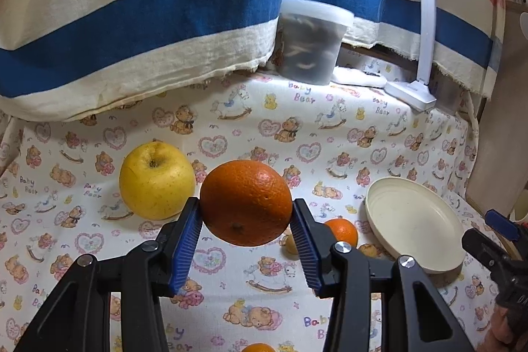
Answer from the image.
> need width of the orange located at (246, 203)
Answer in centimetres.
about 4.6 centimetres
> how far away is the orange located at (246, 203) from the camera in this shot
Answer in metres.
about 0.101 metres
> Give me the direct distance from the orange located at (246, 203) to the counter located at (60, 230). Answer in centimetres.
about 24.7 centimetres
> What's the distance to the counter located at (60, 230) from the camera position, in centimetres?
about 18.9 centimetres
